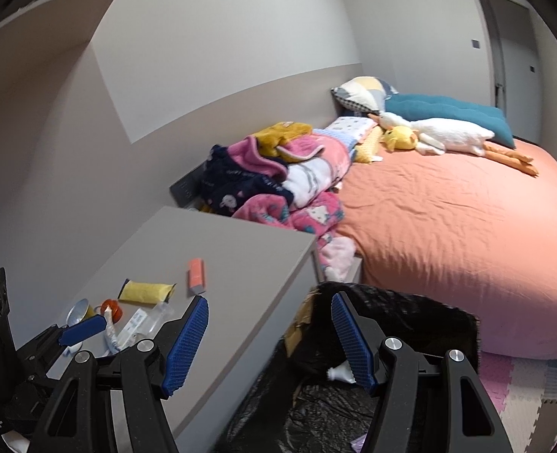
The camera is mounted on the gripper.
the spot at <385, 140> to the spot at <284, 371> depth separation = 86.2cm
the spot at <323, 110> to the spot at <301, 153> depth separation = 58.6cm
3D dist the spot at <426, 117> to the spot at <323, 110> = 71.2cm
the spot at <430, 161> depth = 98.7cm
the spot at <284, 371> ↔ the spot at <385, 140> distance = 130.1cm
the spot at <426, 117> camera distance = 120.5cm
the spot at <301, 71> depth estimate = 112.4cm
the spot at <301, 153> → the spot at <301, 71> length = 70.9cm
